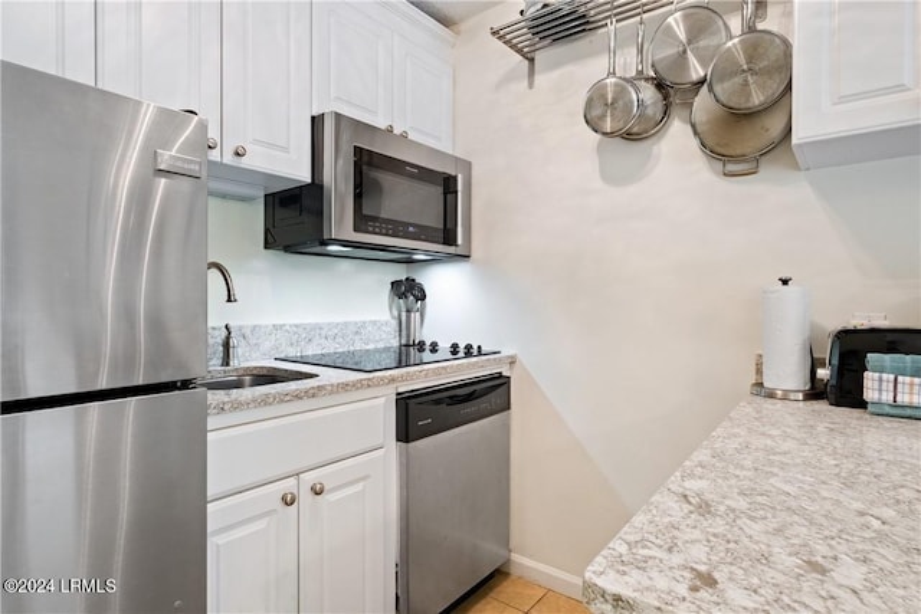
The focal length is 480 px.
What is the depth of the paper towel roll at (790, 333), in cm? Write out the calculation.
Edges: (787, 276), (786, 390)
Actual span ~ 31.9 cm
Span in the image = sqrt((787 - 786)**2 + (390 - 276)**2) = 114 px
Depth = focal length * actual span / span in the image = 480 * 31.9 / 114 = 134.3 cm
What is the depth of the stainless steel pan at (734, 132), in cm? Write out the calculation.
Edges: (690, 123), (791, 123)
Actual span ~ 33.7 cm
Span in the image = 791 - 690 = 101 px
Depth = focal length * actual span / span in the image = 480 * 33.7 / 101 = 160.2 cm
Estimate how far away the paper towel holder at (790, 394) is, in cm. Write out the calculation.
Edges: (754, 376), (826, 381)
Actual span ~ 20.2 cm
Span in the image = sqrt((826 - 754)**2 + (381 - 376)**2) = 72 px
Depth = focal length * actual span / span in the image = 480 * 20.2 / 72 = 134.7 cm
